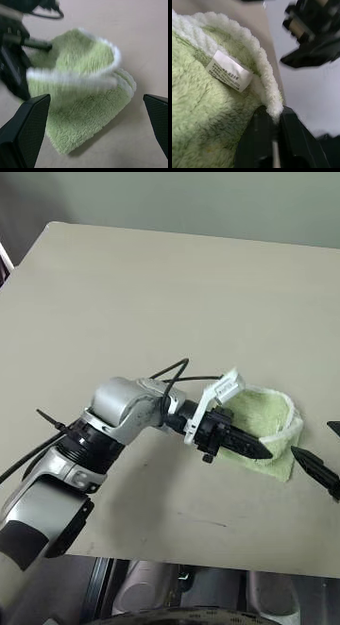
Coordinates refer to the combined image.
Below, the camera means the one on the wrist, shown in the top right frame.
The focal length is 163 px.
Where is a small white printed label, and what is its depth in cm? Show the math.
Position in the image: (229, 71)
Edges: (211, 60), (249, 84)
Span in pixels = sqrt((249 - 211)**2 + (84 - 60)**2) = 45 px
Real span ~ 2.5 cm
Depth = focal length * real span / span in pixels = 163 * 2.5 / 45 = 9.1 cm
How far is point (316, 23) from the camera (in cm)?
15.2
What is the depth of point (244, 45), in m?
0.101
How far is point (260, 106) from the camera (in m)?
0.084
